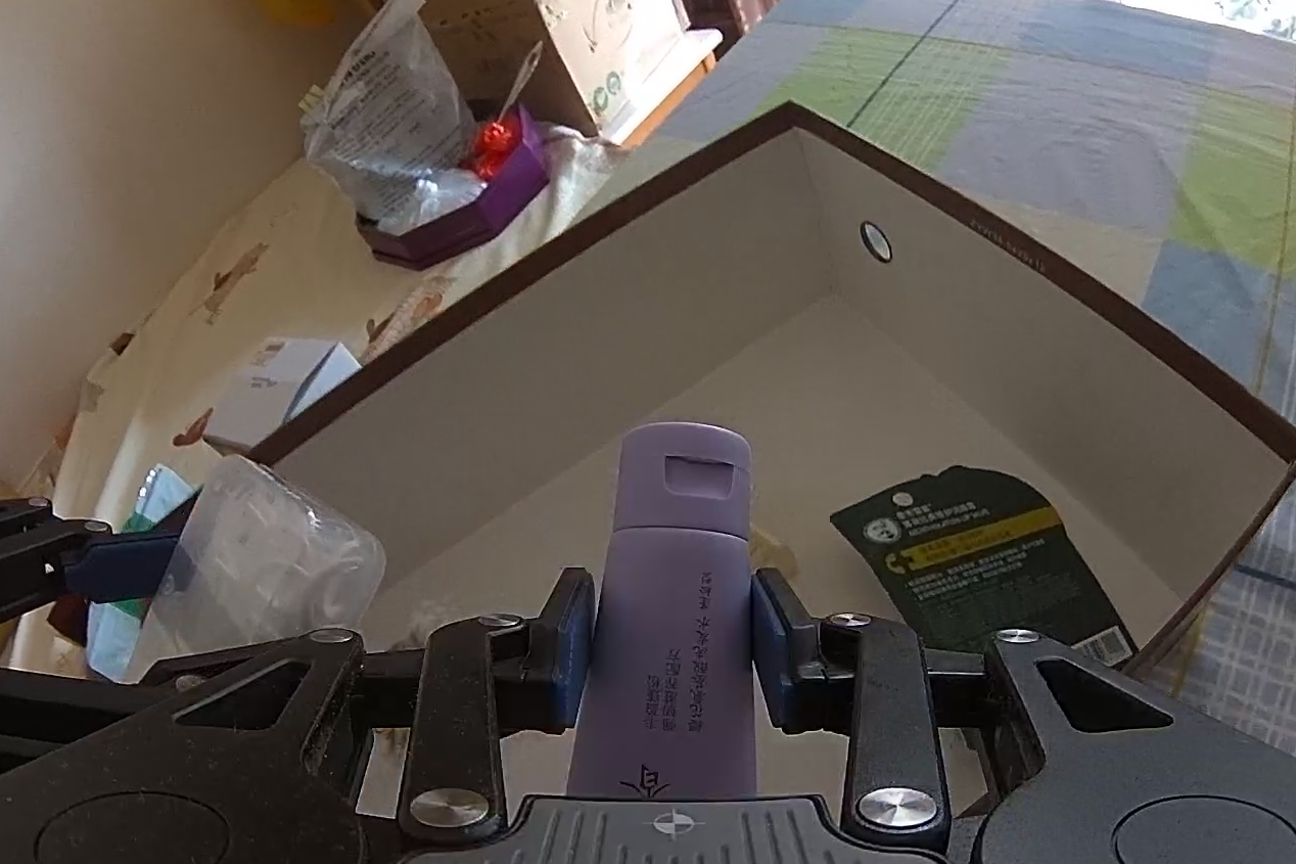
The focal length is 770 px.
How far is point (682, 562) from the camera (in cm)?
13.0
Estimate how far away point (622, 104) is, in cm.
124.4
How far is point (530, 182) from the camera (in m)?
1.060
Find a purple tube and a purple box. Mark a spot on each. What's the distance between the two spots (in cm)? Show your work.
Purple tube: pixel (665, 718), depth ≈ 11.5 cm
Purple box: pixel (523, 174), depth ≈ 105.1 cm
Difference in the image plane ≈ 43.5 cm
Depth difference = 105.1 - 11.5 = 93.6 cm
Distance = √(difference in the image plane² + depth difference²) = √(43.5² + 93.6²) = 103.2 cm
